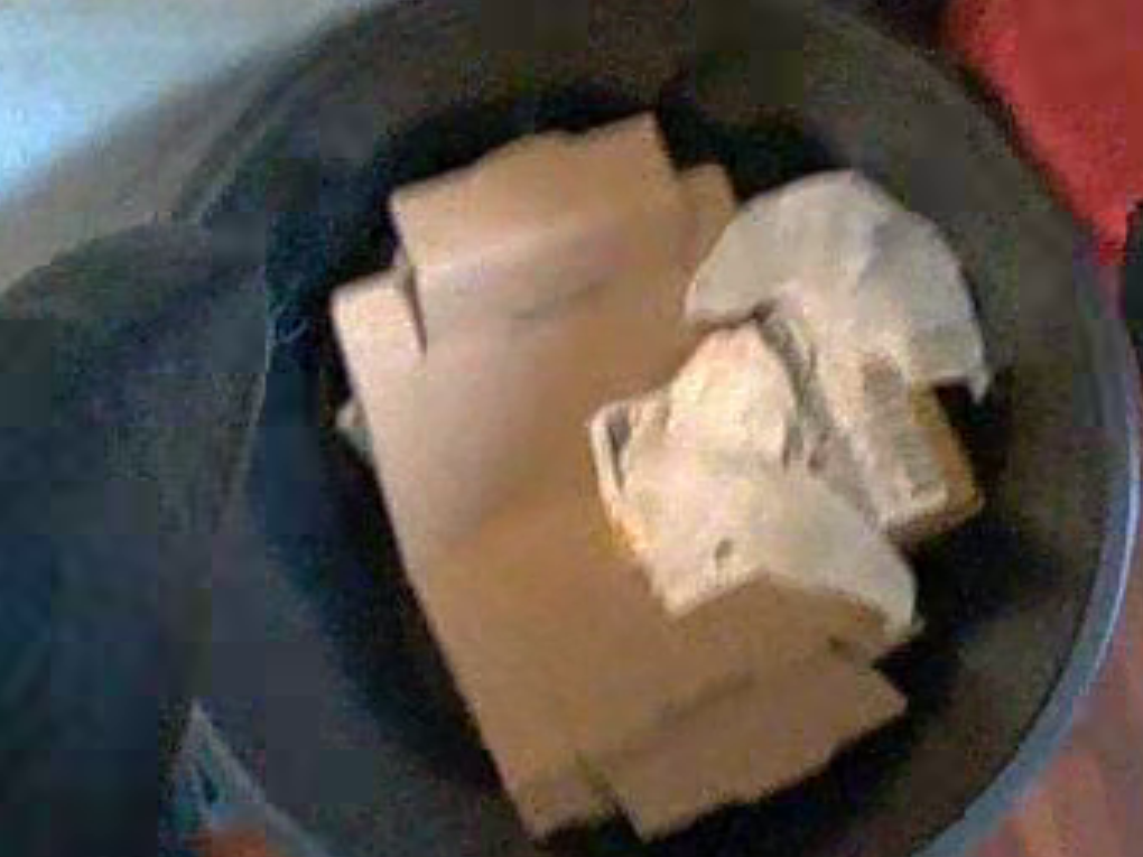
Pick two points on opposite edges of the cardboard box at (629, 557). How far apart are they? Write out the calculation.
Actual size ≈ 22.8 cm
Edges: (492, 155), (714, 807)
Size in the image = sqrt((714 - 492)^2 + (807 - 155)^2) = 689 px
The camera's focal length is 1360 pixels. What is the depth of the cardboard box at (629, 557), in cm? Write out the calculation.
Depth = focal length * actual size / size in the image = 1360 * 22.8 / 689 = 45.0 cm
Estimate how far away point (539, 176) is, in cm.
46.7
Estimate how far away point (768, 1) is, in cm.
40.7
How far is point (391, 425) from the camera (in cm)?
47.5
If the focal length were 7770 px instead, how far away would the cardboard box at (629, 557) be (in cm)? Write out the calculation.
Depth = focal length * actual size / size in the image = 7770 * 22.8 / 689 = 257.1 cm
